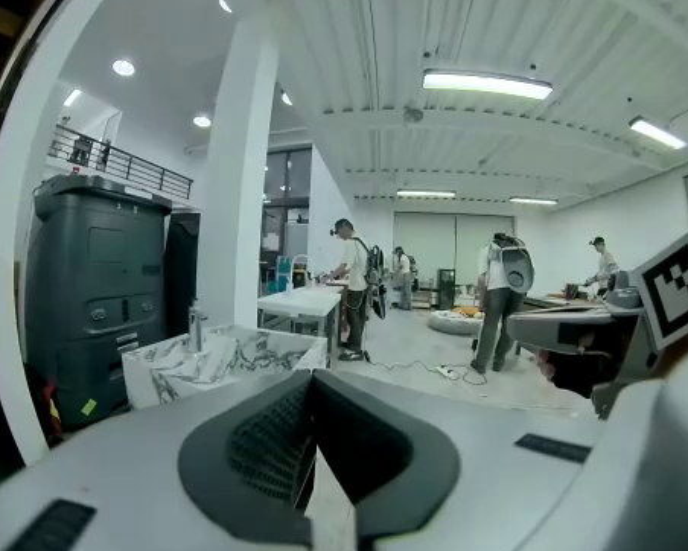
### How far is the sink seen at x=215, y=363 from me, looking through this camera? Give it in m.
0.694 m

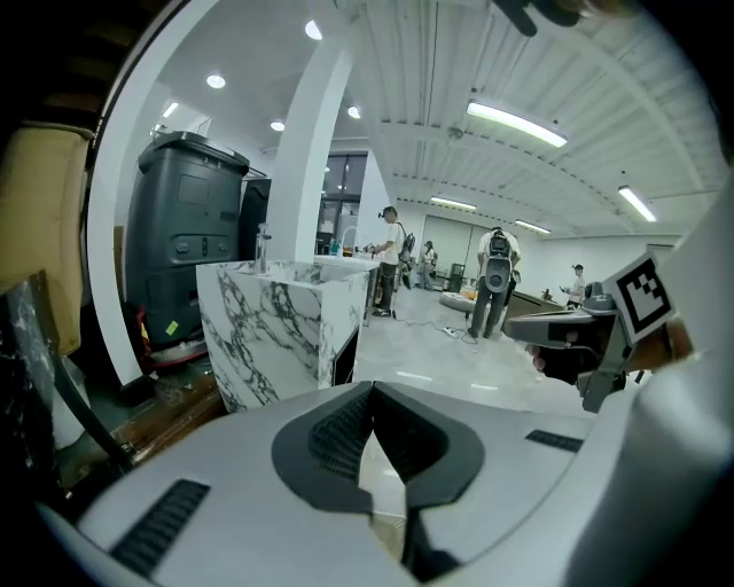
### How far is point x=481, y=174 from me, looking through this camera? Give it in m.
2.771 m

